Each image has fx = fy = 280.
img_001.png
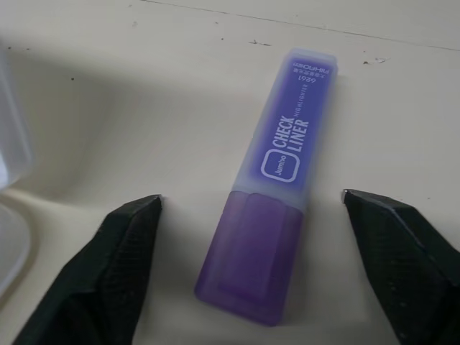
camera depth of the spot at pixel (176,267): 9.2 centimeters.
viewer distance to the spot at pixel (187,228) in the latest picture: 9.9 centimeters.
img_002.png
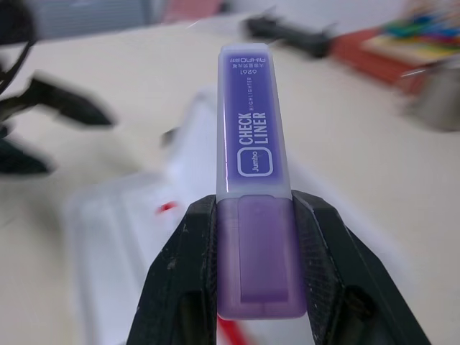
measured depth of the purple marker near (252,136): 10.2 centimeters.
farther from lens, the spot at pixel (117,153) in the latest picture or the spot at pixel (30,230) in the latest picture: The spot at pixel (117,153) in the latest picture.
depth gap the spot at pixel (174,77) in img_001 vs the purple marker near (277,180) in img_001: 4.6 centimeters.
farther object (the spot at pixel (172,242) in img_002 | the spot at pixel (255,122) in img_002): The spot at pixel (255,122) in img_002.
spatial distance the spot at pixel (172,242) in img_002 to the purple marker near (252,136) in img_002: 5.0 centimeters.
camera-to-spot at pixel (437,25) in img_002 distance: 44.4 centimeters.
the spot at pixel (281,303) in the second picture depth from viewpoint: 7.6 centimeters.
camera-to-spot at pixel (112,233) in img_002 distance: 23.2 centimeters.
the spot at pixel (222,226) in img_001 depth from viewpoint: 8.9 centimeters.
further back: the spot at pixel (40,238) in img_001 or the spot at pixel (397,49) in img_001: The spot at pixel (397,49) in img_001.
